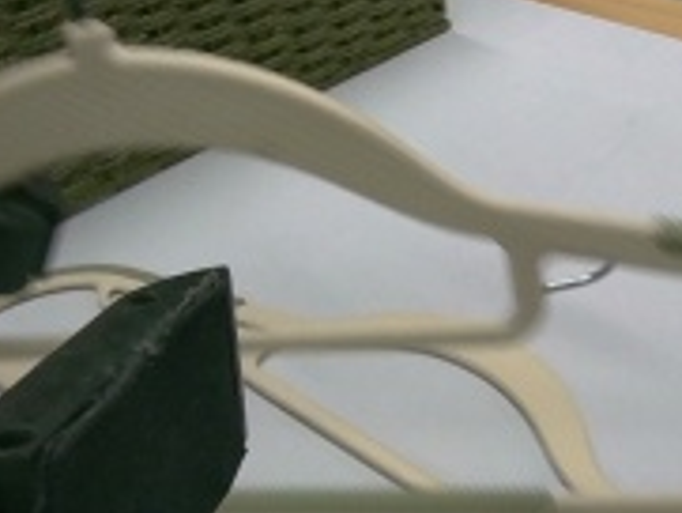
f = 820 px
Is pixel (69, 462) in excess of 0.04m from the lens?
yes
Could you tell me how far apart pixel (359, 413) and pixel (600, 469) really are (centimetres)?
roughly 8.8cm
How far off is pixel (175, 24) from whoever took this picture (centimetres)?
The depth is 43.7cm.
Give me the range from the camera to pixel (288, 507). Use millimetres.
I'd estimate 273mm.
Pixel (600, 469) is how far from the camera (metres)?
I'd estimate 0.253m.
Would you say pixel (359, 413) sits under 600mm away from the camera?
yes
